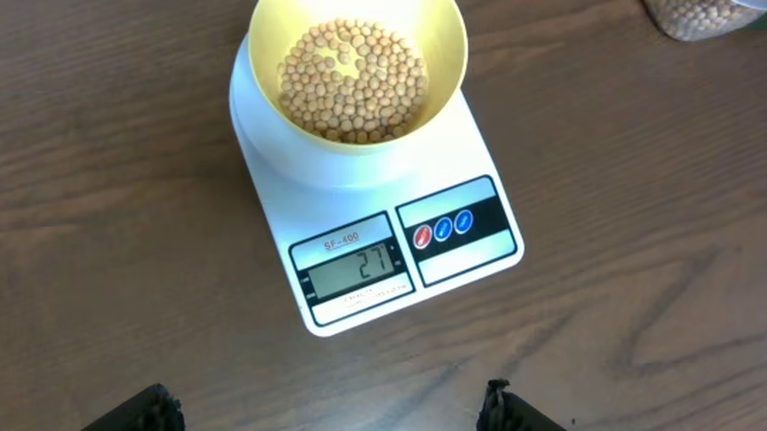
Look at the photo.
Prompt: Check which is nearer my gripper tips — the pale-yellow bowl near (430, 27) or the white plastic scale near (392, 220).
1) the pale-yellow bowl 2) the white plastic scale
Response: 2) the white plastic scale

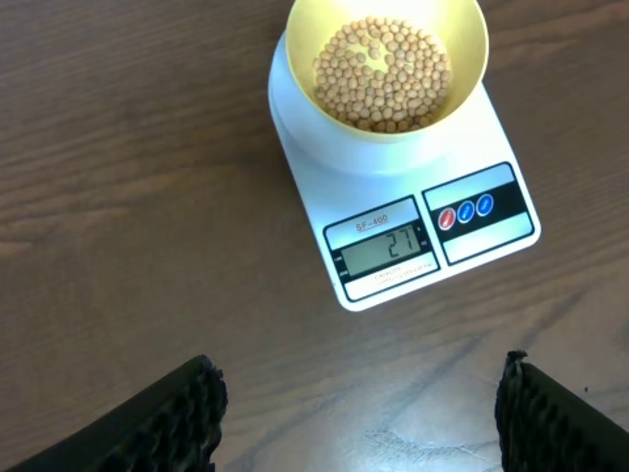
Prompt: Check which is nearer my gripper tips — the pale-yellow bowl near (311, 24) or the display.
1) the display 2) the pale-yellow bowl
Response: 1) the display

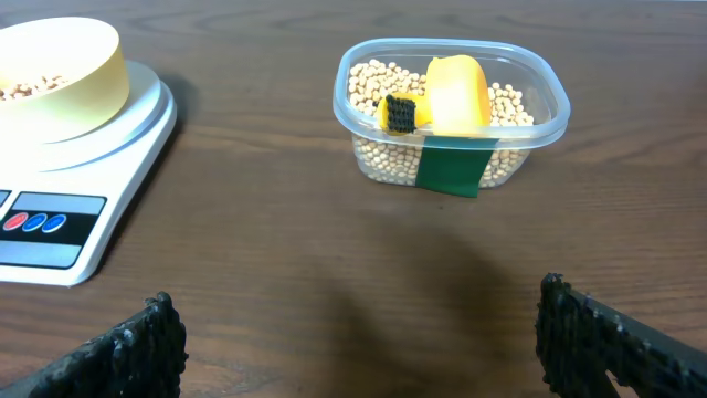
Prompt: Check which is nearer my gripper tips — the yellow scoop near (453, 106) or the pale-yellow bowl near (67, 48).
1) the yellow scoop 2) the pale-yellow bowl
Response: 1) the yellow scoop

